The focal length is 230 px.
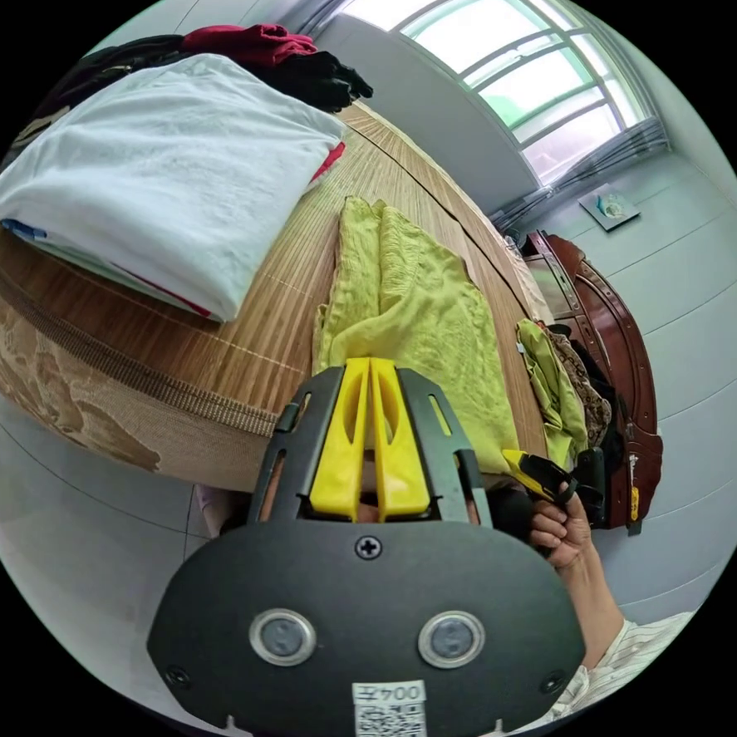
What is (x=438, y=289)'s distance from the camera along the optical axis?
1.075 ft

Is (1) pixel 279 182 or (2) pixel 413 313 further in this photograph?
(2) pixel 413 313

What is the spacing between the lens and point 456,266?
44.2 cm

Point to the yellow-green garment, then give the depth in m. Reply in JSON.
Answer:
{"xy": [419, 308], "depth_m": 0.251}

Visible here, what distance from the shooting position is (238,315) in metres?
0.161

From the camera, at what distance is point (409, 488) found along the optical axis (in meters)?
0.065

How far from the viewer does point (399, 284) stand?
0.774 ft

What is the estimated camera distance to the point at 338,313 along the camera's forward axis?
0.176 m

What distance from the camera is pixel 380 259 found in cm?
25.8

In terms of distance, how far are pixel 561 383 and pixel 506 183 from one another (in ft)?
8.108

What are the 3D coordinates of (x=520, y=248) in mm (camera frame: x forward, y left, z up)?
(1931, -1570, 1225)

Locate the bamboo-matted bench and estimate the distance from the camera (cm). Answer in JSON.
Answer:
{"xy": [298, 292], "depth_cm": 20.3}

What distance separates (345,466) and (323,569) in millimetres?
34

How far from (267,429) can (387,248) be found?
235 millimetres

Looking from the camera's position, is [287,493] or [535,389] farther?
[535,389]

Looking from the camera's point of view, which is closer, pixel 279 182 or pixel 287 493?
pixel 287 493

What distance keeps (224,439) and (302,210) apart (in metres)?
0.266

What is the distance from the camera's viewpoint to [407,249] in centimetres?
30.7

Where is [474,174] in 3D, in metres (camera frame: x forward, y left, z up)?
(1.755, -1.092, 1.970)
